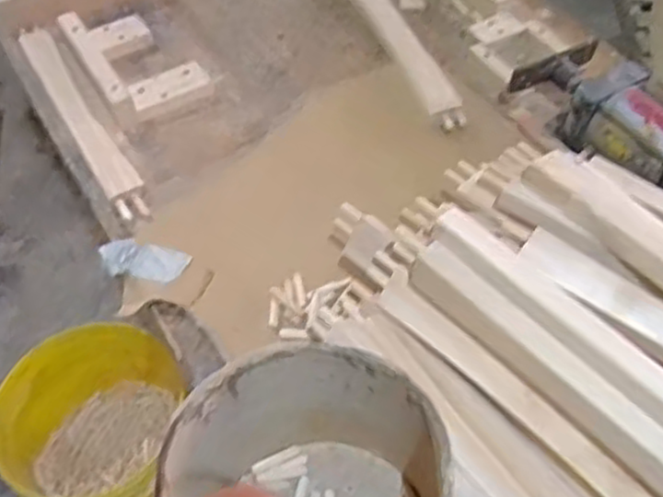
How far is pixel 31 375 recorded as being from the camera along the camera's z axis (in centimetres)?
129.5

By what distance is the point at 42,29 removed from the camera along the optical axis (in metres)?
1.091

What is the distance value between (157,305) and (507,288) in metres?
0.395

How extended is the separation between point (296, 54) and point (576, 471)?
71.9 cm

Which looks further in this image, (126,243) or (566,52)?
(566,52)

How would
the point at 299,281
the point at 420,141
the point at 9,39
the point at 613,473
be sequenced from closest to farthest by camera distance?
the point at 613,473 < the point at 299,281 < the point at 420,141 < the point at 9,39

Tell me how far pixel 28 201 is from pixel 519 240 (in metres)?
1.549

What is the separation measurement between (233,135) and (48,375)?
2.043ft

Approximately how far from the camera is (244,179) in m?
0.946

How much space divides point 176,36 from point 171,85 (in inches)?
5.42

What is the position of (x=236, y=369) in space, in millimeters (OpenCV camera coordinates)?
(-74, 94, 574)

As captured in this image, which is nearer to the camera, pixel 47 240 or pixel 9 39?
pixel 9 39

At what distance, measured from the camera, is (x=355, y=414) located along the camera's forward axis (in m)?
0.713

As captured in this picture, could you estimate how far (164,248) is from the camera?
87.0 cm

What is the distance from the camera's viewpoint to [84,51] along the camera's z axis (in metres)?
1.056

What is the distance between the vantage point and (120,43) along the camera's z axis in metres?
1.081

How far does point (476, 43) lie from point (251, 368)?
66.6cm

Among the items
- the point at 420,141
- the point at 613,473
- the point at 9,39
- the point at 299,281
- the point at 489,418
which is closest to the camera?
the point at 613,473

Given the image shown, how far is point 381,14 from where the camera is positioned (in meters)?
1.127

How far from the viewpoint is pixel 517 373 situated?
658 mm

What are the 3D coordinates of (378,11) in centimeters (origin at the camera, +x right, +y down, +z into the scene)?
(7.3, -36.3, 113.3)

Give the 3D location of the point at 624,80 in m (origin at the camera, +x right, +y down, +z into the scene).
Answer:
(0.357, -0.204, 0.891)

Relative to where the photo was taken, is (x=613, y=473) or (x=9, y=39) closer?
(x=613, y=473)
